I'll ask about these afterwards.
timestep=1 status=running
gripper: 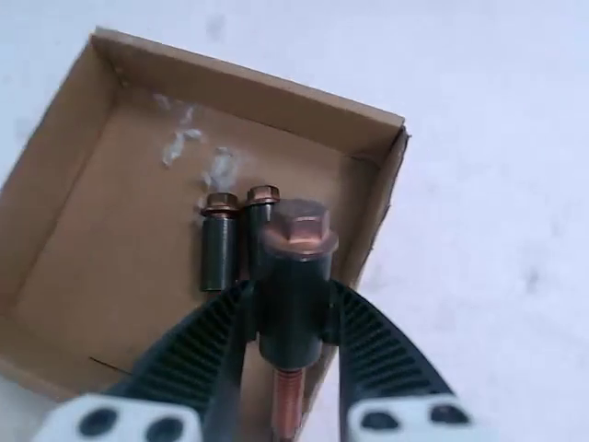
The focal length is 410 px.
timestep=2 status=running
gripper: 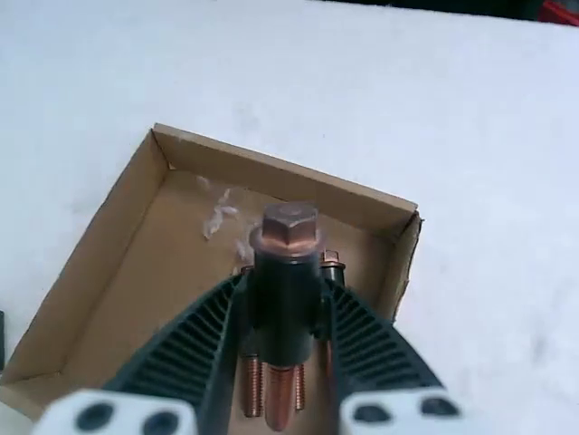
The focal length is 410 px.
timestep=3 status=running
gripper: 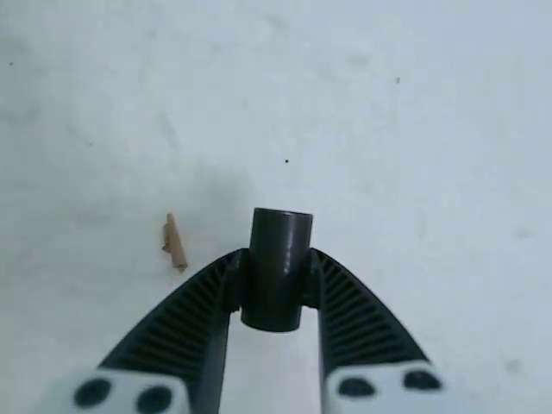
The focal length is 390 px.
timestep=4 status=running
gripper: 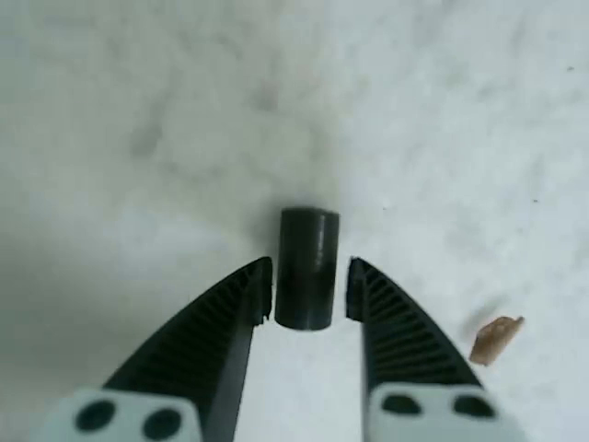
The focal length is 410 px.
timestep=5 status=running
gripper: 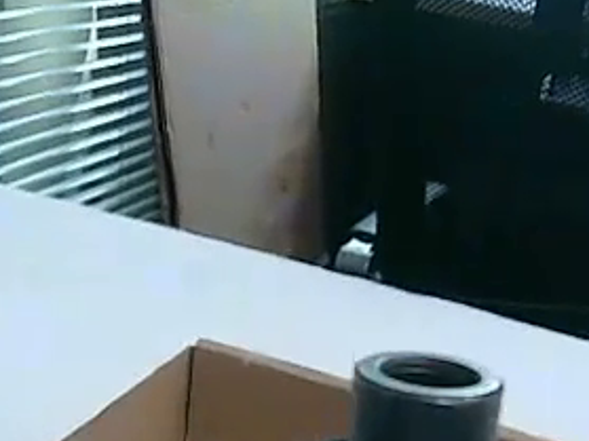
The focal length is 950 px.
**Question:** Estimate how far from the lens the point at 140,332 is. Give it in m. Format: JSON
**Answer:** {"result_m": 0.427}

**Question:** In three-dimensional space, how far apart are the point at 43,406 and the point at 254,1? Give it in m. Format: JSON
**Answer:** {"result_m": 1.326}

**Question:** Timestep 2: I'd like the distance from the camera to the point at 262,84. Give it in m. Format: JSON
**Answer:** {"result_m": 0.309}

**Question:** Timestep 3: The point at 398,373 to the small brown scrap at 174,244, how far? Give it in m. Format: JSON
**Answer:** {"result_m": 0.096}

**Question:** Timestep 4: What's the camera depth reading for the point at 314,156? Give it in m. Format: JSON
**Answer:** {"result_m": 0.135}

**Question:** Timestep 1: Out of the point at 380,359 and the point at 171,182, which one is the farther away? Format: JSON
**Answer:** {"result": "point at 171,182"}

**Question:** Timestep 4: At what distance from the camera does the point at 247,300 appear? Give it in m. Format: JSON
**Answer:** {"result_m": 0.114}

